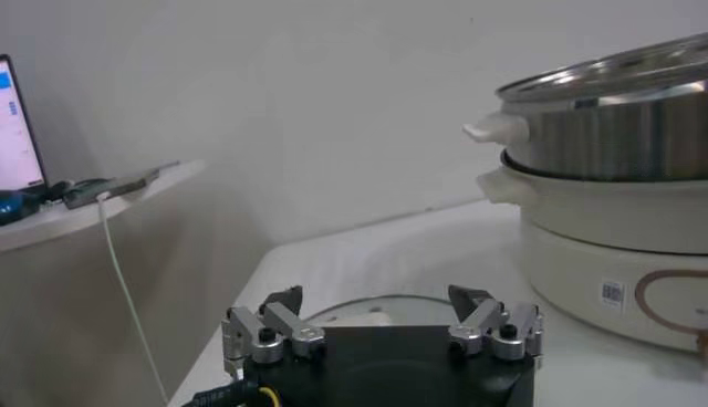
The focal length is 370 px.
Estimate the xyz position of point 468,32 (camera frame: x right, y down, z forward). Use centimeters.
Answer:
(19.9, -30.7, 63.0)

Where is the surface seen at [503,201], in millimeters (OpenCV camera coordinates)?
(140, -7, 340)

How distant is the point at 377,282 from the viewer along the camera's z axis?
51.2 cm

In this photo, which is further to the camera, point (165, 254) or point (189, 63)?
point (165, 254)

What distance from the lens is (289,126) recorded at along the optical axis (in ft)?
2.265

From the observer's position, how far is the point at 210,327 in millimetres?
833

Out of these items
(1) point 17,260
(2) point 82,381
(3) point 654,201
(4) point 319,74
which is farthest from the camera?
(2) point 82,381

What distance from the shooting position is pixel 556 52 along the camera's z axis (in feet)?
2.078

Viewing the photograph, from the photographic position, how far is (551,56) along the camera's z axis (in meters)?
0.636

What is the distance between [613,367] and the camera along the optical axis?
280mm

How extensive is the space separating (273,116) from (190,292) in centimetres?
43.4

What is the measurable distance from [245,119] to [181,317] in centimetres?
47.6

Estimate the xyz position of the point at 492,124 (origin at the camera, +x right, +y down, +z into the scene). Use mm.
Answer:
(127, -78, 332)

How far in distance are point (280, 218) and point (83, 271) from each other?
469mm

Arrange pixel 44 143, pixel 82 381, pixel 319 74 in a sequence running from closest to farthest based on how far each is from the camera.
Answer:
pixel 319 74, pixel 44 143, pixel 82 381

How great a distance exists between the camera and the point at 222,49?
65.3 cm

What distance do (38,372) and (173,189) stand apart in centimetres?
62.5

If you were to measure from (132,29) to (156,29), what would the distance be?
1.76 inches

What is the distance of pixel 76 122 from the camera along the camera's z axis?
2.303 ft

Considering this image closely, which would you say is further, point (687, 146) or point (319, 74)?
point (319, 74)

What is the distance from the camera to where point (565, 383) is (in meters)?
0.280

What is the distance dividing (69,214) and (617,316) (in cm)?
50.0

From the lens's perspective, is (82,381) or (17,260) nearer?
(17,260)
